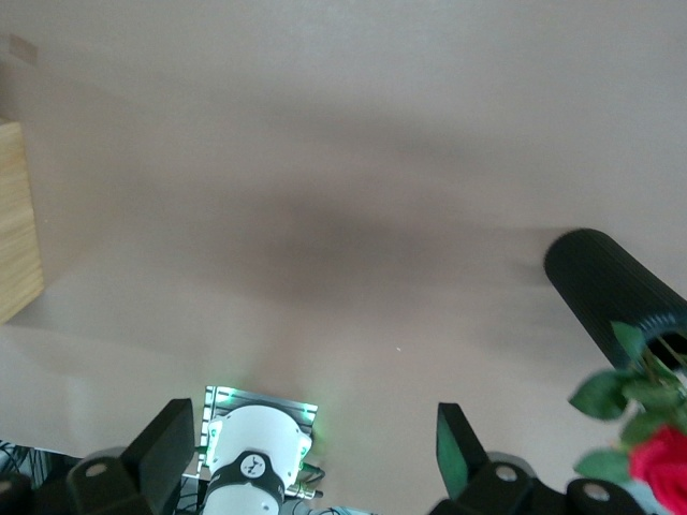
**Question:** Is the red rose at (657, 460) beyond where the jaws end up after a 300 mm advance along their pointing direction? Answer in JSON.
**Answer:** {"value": false}

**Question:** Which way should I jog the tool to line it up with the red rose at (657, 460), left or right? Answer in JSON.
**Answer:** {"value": "right"}

